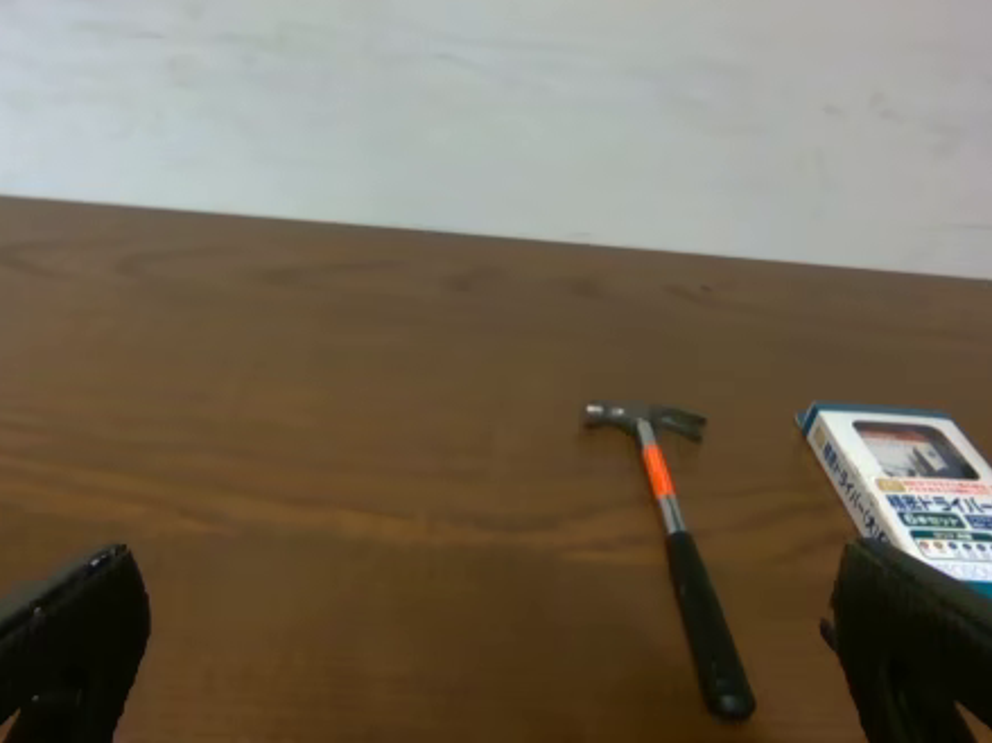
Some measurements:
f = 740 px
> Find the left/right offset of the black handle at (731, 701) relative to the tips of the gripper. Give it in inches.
For the black handle at (731, 701): 3.6 in to the right.
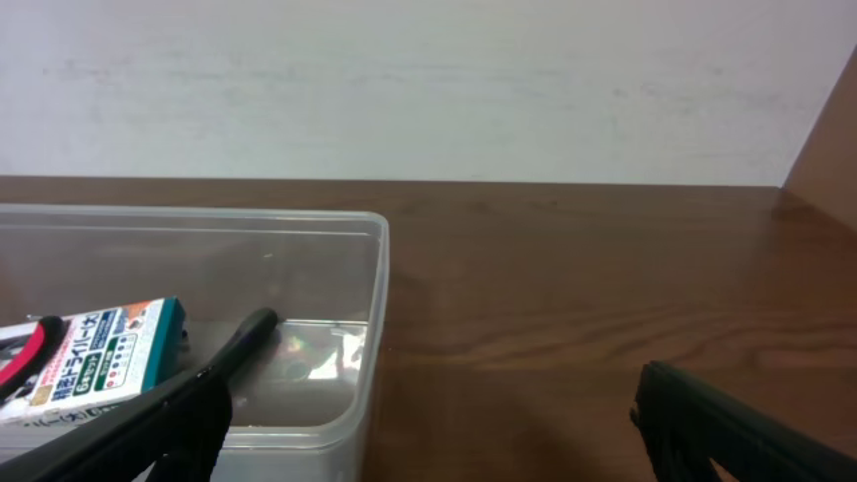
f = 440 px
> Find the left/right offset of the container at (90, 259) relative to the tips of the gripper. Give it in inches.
For the container at (90, 259): 10.1 in to the left.
